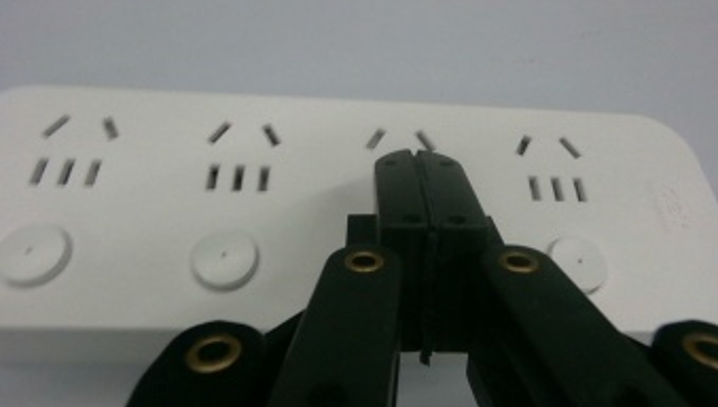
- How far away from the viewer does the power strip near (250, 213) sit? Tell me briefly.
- The camera is 11.3 cm from the power strip near (250, 213).
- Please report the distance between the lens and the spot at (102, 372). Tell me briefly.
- Roughly 12.4 cm from the viewpoint.
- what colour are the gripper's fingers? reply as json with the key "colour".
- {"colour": "black"}
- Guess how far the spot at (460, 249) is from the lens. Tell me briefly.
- Roughly 8.1 cm from the viewpoint.
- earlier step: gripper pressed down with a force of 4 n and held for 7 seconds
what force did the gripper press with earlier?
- it pressed with a force of 4 n.
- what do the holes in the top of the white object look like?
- they're narrow dark slots, some slanted and some in upright rows.
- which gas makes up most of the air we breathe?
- nitrogen
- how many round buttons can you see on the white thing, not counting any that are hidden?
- three
